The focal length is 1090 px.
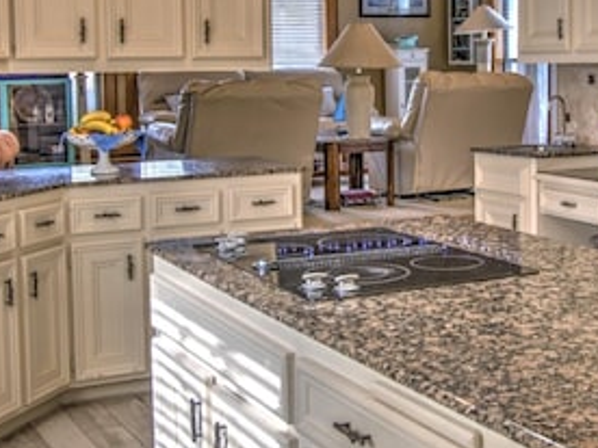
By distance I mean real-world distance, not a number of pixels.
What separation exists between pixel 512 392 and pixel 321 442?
1.78 feet

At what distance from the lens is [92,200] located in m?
4.31

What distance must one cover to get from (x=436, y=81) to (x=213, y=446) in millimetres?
5815

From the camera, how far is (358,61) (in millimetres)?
8909

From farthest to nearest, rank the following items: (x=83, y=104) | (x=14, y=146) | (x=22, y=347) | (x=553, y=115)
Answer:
(x=83, y=104) > (x=14, y=146) > (x=553, y=115) > (x=22, y=347)

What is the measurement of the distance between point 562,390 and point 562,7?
3848mm

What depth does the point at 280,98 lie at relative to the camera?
23.4 ft

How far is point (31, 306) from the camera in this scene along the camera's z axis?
163 inches

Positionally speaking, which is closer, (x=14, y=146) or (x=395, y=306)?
(x=395, y=306)

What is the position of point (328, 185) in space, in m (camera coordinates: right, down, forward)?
(0.22, -0.30, 8.32)

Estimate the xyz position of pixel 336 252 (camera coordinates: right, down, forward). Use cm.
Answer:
(9, 7, 266)

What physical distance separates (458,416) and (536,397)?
0.11m

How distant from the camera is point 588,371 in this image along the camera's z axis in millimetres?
1654

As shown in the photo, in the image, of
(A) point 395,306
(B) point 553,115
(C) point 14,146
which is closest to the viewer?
(A) point 395,306

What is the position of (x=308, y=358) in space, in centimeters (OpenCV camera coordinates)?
(2, 25, 204)

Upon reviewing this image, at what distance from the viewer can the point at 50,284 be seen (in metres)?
4.24

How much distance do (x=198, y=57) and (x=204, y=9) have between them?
215 mm

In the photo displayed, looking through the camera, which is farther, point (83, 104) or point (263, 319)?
point (83, 104)

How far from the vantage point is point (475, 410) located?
1.51m

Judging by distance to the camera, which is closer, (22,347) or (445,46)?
(22,347)

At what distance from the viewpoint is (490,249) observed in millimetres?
2696

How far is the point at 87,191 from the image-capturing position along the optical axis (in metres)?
4.30

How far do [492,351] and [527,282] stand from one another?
0.55m
